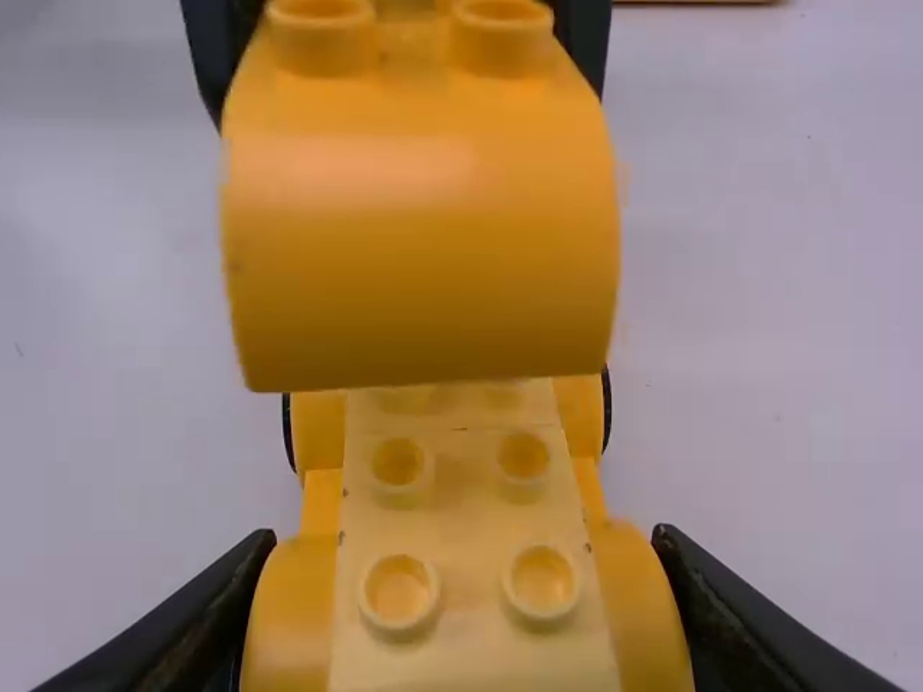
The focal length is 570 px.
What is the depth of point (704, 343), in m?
0.151
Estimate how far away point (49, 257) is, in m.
0.172
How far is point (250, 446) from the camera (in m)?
0.127
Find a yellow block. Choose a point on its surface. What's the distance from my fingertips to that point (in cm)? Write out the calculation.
Where the fingertips would meet: at (467, 559), depth ≈ 9.5 cm
Yellow block: at (421, 216), depth ≈ 4.7 cm
Ahead = object depth - fingertip depth = 4.7 - 9.5 = -4.8 cm
Right of the fingertips ≈ -0.4 cm
Down from the fingertips ≈ -4.6 cm
Total distance = √(ahead² + right² + down²) = √((-4.8)² + (-0.4)² + (-4.6)²) = 6.7 cm
